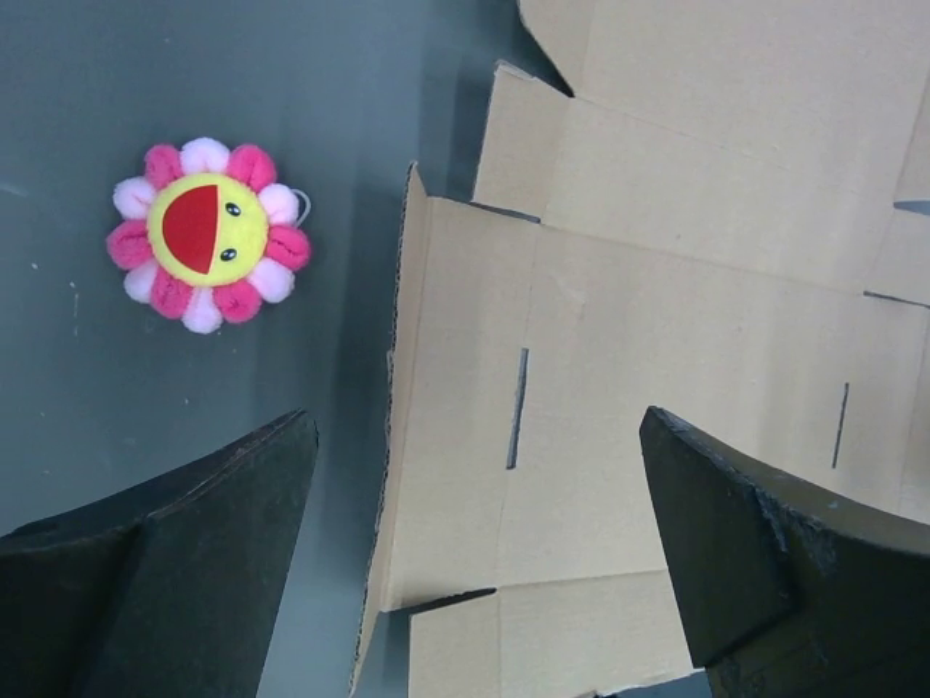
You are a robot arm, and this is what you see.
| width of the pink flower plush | 7 centimetres |
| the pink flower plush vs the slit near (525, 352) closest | the pink flower plush |
